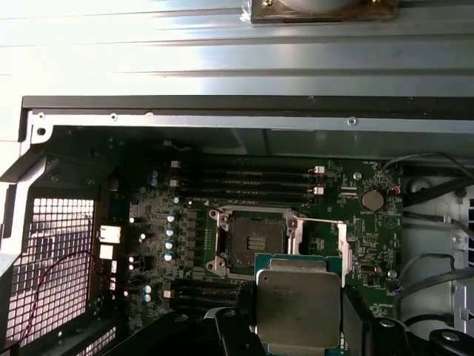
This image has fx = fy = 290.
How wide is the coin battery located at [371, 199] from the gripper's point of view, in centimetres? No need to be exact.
approx. 2 cm
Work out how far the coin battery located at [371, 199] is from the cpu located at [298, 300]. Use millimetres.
approx. 174 mm
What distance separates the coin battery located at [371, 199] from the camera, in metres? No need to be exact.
approx. 0.28 m
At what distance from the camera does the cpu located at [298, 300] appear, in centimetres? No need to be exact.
approx. 15 cm
